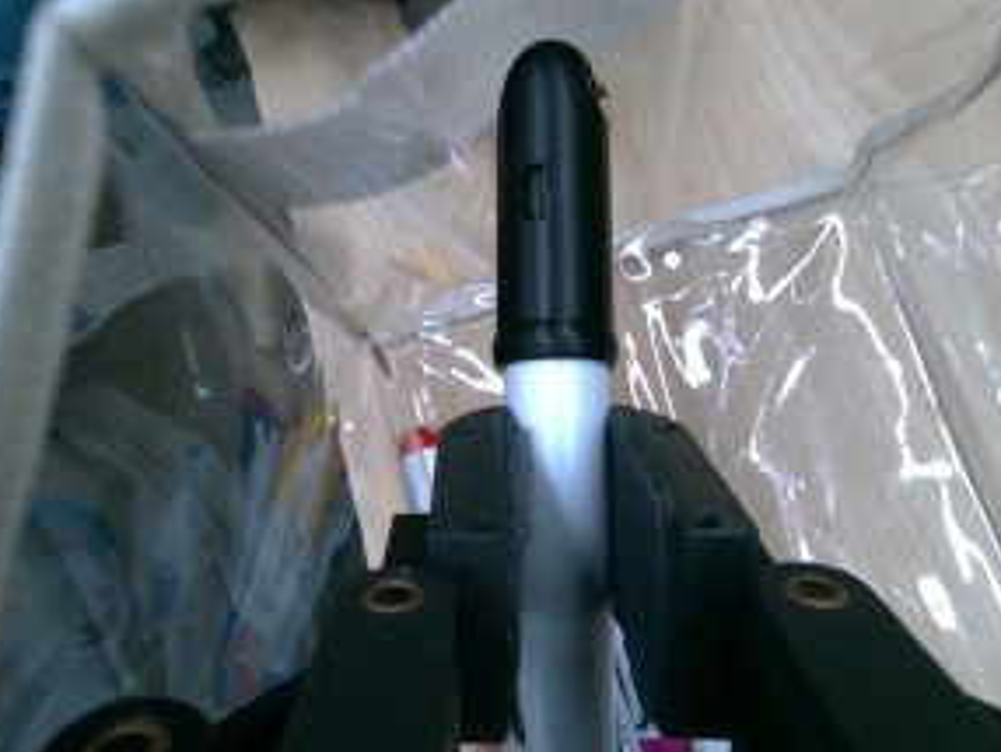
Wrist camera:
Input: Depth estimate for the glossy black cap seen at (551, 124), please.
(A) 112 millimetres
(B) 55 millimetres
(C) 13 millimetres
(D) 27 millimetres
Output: (A)
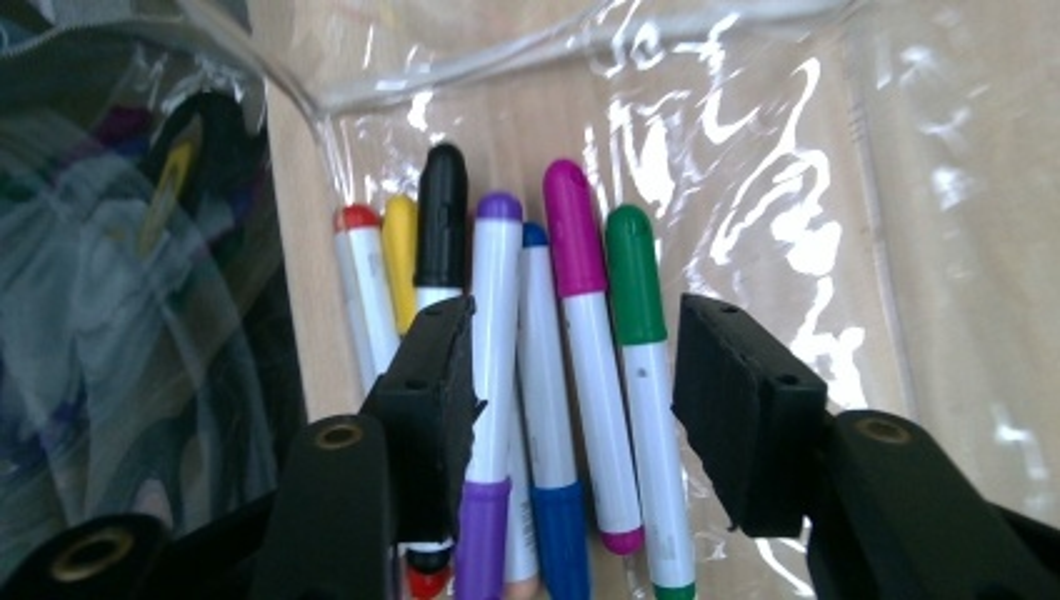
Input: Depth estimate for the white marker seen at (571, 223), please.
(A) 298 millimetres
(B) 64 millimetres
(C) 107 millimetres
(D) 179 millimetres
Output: (D)
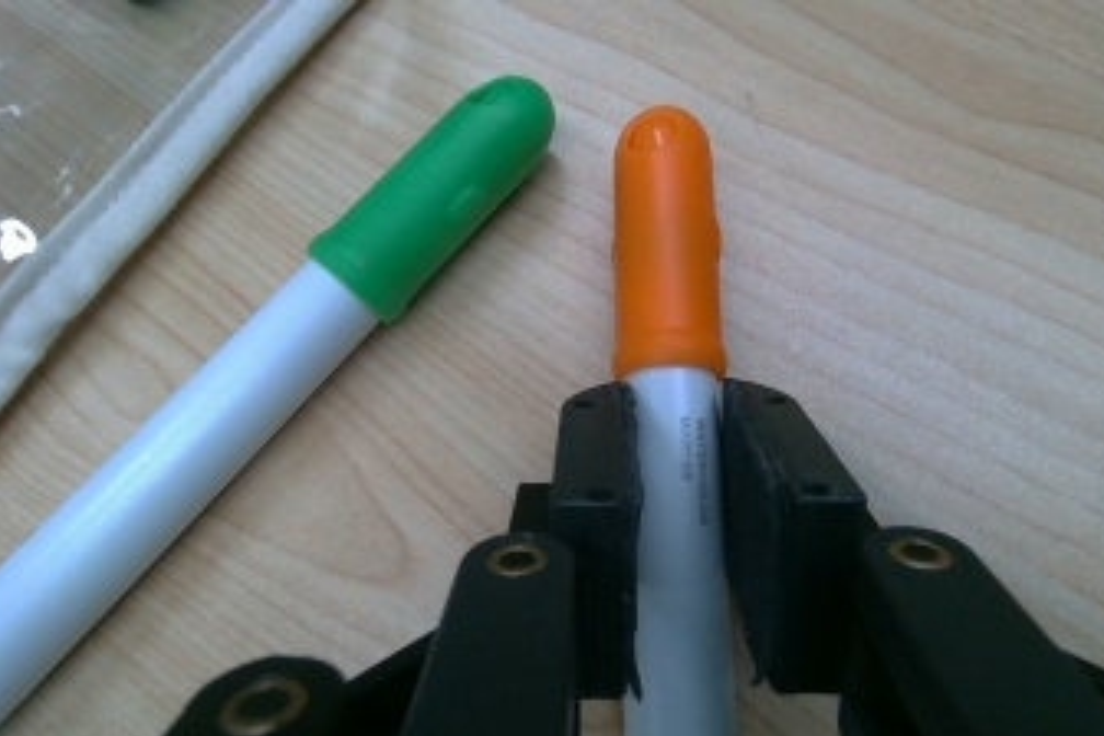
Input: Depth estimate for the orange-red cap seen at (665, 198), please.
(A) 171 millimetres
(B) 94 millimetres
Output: (B)
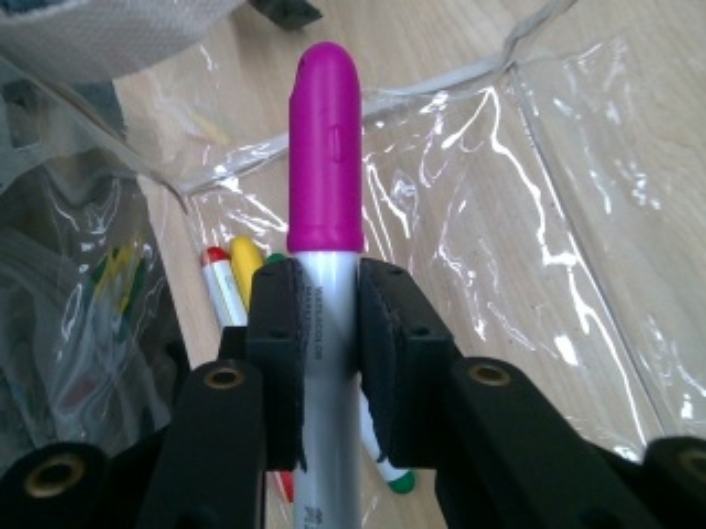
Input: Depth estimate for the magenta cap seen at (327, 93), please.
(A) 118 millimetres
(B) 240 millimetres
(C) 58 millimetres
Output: (A)
